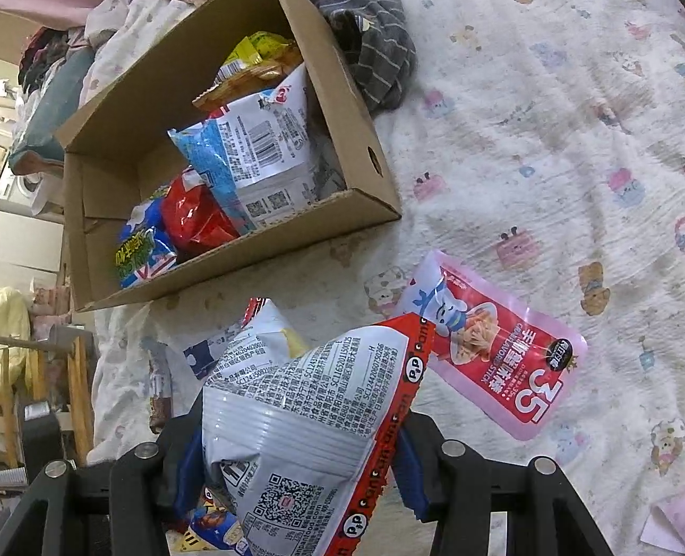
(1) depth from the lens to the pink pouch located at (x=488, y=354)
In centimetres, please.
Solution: 15.3 centimetres
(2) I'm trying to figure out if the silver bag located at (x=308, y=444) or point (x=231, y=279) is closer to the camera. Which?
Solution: The silver bag located at (x=308, y=444)
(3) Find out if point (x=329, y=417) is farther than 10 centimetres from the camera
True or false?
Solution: False
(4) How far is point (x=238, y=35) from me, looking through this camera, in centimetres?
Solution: 19.3 centimetres
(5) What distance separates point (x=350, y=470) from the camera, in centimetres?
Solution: 7.9 centimetres
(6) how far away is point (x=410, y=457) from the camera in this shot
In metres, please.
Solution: 0.078 metres
